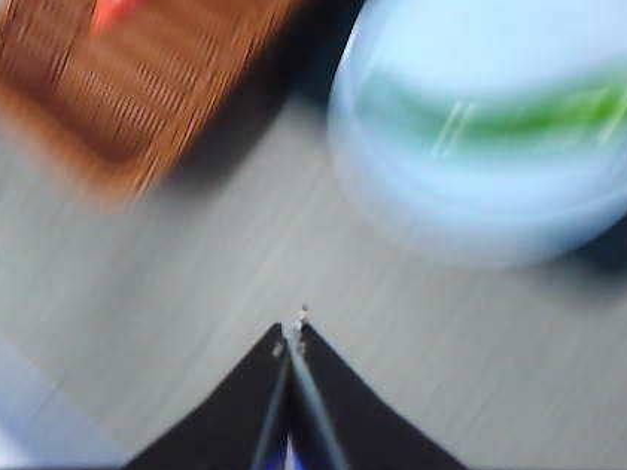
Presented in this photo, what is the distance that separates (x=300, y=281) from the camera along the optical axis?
0.424 meters

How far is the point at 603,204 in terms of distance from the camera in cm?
36.7

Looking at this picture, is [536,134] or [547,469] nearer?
[547,469]

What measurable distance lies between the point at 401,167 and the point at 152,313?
0.621 feet

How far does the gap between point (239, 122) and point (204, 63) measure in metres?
0.052

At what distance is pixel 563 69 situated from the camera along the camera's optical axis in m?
0.406

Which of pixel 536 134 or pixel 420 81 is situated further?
pixel 420 81

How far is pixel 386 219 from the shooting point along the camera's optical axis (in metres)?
0.418

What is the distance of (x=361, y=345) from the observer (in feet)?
1.320

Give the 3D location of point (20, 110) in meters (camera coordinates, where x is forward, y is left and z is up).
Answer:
(0.451, 0.200, 0.085)

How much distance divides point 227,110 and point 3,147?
189 mm

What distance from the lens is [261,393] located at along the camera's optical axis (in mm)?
99

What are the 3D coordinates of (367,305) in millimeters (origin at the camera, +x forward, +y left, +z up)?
(408, -32, -43)

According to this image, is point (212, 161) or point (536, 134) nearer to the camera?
point (536, 134)

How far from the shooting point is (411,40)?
1.428 feet

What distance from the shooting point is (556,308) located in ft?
1.239

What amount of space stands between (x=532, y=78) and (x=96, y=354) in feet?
1.086

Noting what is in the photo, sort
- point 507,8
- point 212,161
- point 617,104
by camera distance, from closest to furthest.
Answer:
point 617,104 < point 507,8 < point 212,161

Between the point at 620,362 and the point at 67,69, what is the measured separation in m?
0.427

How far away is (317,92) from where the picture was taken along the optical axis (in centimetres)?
45.3

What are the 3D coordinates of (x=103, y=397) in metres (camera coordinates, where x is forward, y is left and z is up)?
(0.438, 0.137, -0.106)

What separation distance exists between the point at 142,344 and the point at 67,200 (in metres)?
0.128

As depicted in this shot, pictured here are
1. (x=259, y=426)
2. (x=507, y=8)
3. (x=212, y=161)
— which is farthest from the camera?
(x=212, y=161)
